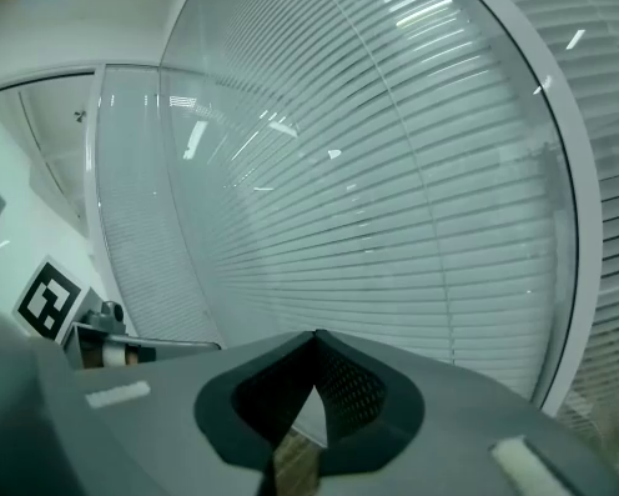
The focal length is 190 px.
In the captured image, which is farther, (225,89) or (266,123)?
(225,89)

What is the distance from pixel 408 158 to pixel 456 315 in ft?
0.790

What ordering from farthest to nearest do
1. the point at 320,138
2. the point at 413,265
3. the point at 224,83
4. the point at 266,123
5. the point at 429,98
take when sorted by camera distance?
1. the point at 224,83
2. the point at 266,123
3. the point at 320,138
4. the point at 413,265
5. the point at 429,98

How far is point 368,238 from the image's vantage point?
0.291 metres

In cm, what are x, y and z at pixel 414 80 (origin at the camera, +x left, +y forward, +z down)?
(-13.8, 17.4, -22.0)

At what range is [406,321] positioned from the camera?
0.287 metres

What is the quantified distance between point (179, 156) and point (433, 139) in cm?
101.9

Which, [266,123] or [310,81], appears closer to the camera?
[310,81]

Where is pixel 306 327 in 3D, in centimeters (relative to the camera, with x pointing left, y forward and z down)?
(0.9, 46.1, 20.4)

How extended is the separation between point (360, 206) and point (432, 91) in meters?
0.194

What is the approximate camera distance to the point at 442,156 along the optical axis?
7.52 inches

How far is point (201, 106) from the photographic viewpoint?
51.9 cm

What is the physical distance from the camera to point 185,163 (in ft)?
2.319

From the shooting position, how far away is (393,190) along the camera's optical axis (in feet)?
0.806

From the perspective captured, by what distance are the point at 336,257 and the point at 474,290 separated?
230mm

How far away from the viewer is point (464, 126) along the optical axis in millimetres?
161

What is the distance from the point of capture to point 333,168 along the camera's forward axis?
293mm

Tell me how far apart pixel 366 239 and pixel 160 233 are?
101.8 centimetres

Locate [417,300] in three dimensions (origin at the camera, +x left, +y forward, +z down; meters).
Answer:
(-0.169, 0.267, 0.084)

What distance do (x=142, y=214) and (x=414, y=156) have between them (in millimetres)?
1150

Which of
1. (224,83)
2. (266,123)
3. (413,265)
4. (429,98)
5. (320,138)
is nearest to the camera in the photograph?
(429,98)

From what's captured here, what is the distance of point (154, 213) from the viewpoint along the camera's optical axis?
2.677 ft
